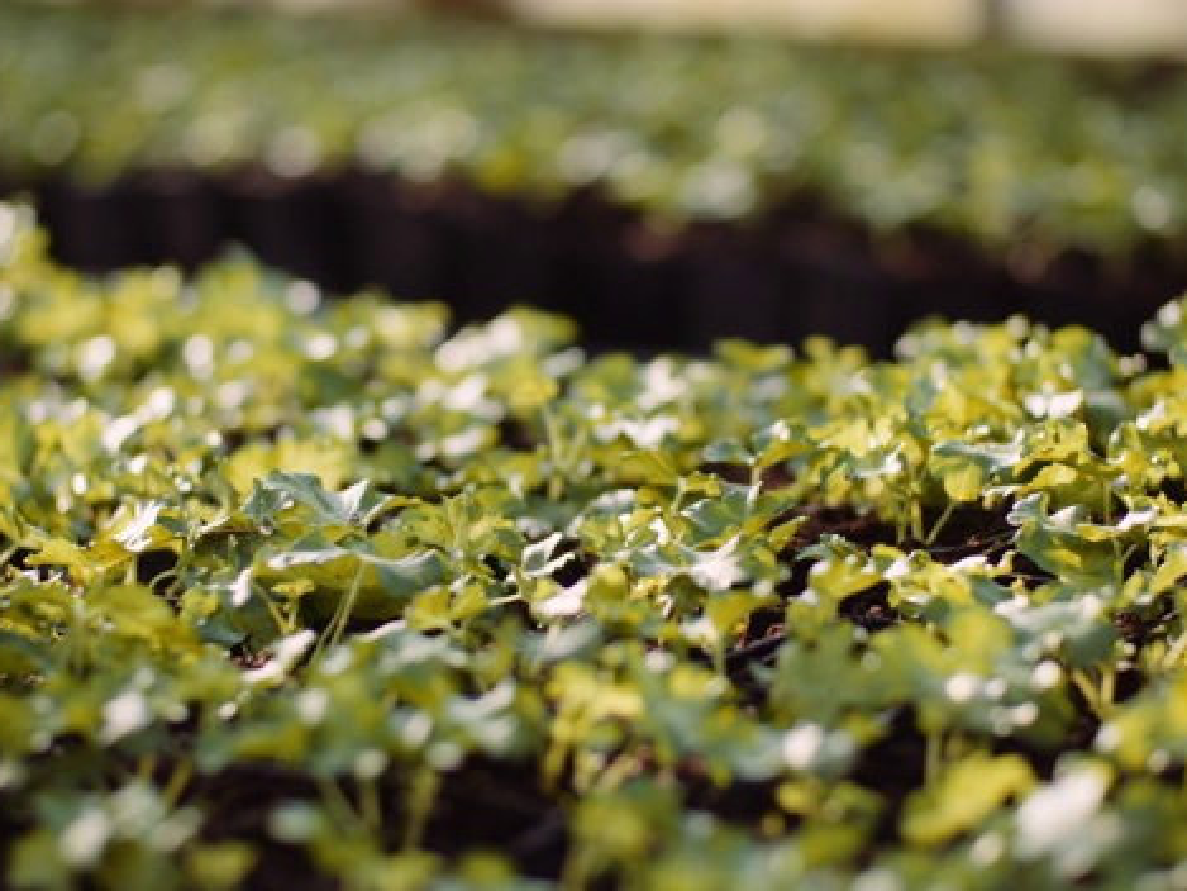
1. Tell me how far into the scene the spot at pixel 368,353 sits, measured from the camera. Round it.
115 cm
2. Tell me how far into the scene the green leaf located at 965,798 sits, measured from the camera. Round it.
77 cm
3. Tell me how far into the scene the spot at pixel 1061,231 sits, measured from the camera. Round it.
143 cm
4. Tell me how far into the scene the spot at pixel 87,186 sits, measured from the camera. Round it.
168 cm
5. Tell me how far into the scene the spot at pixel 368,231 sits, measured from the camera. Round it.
162 cm
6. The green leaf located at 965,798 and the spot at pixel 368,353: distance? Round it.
45 cm
